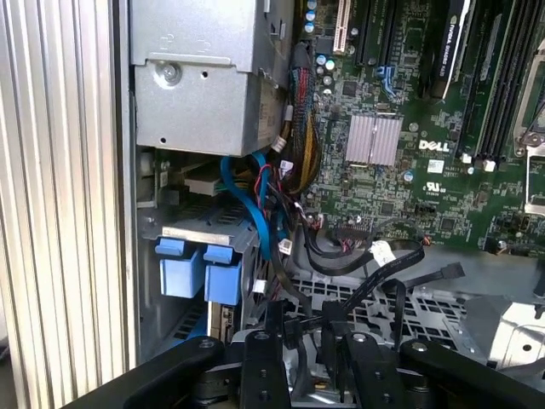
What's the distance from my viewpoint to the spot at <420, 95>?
25.6 centimetres

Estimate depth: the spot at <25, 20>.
17.4 centimetres

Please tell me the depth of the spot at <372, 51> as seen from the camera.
28.6 centimetres

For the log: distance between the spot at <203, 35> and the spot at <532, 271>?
36.1 centimetres

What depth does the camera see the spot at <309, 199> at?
33.0 centimetres

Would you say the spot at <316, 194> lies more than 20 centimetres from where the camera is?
yes

